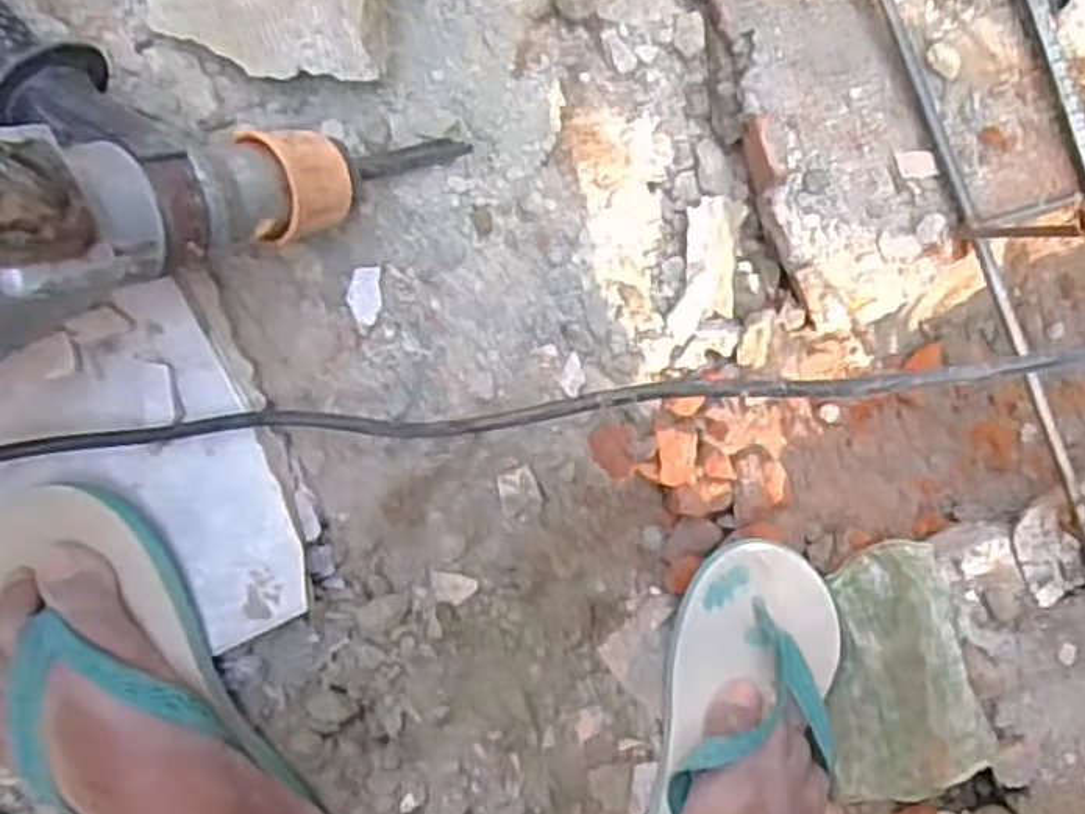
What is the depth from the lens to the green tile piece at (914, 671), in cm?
62.9
